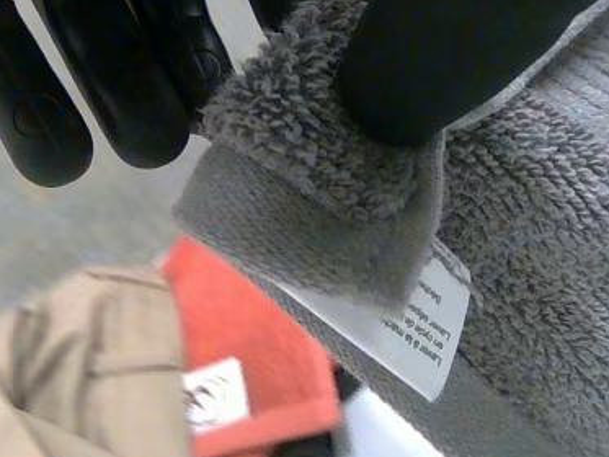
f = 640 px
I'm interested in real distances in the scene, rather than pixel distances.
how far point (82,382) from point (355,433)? 0.152 m
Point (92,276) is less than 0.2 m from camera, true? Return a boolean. false
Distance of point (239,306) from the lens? 0.392 m
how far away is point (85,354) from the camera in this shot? 0.355 m
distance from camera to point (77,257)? 0.666 m
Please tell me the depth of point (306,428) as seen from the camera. 0.334 m
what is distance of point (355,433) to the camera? 0.366 m
